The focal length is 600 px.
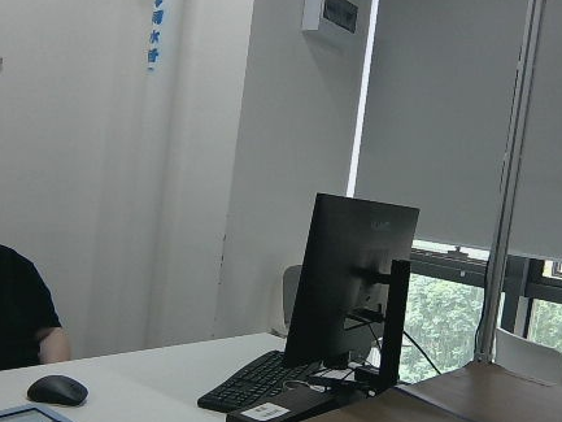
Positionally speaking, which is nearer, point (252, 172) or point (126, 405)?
point (126, 405)

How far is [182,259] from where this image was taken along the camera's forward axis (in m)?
2.554

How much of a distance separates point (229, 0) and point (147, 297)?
1.285m

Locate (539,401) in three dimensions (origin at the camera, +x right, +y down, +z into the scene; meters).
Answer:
(0.500, 0.370, 1.116)

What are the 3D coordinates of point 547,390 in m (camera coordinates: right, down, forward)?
(0.555, 0.374, 1.202)

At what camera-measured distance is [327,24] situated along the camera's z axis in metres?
2.724

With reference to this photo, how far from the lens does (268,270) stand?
2.638 metres

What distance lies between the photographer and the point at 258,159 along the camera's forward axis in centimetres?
253.5

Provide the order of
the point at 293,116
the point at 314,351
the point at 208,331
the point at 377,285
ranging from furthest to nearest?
the point at 293,116
the point at 208,331
the point at 377,285
the point at 314,351

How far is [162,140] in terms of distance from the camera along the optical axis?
262.8 centimetres

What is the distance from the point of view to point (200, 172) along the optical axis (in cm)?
252.5

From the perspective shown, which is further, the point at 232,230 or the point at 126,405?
the point at 232,230

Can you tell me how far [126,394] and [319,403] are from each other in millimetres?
399

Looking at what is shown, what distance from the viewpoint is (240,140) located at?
245.1 cm

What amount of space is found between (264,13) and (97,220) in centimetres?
116.6

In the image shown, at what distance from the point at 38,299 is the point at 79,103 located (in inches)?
46.55

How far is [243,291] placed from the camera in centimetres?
253.1

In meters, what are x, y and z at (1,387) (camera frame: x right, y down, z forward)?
(-0.528, 0.336, 1.168)

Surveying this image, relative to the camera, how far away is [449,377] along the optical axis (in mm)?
1219

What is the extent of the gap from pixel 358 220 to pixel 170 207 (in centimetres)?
156.6

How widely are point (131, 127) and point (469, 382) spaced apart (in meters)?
1.997

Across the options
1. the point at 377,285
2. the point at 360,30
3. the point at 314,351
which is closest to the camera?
the point at 314,351

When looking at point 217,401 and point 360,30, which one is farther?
point 360,30
